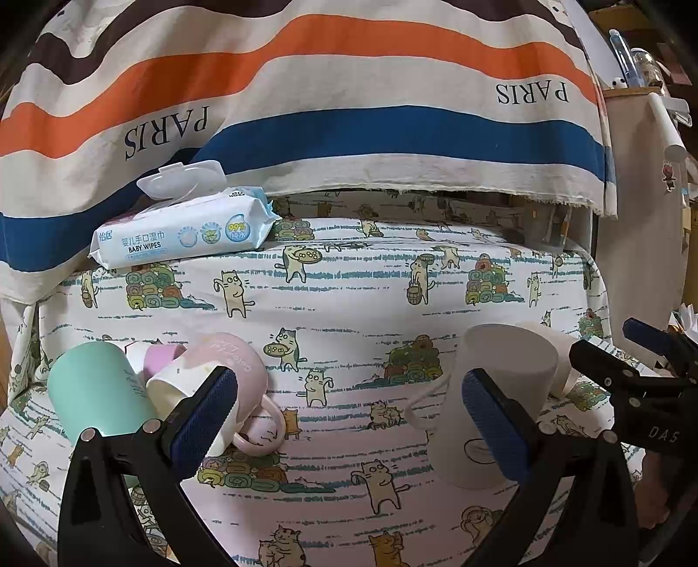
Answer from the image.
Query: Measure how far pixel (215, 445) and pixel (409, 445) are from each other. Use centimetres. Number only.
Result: 16.2
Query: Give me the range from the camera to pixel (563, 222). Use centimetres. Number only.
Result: 30.3
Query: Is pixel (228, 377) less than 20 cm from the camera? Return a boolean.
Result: True
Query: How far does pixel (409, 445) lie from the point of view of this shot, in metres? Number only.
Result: 0.204
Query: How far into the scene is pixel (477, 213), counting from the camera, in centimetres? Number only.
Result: 45.6
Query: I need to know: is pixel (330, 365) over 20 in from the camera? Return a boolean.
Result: False
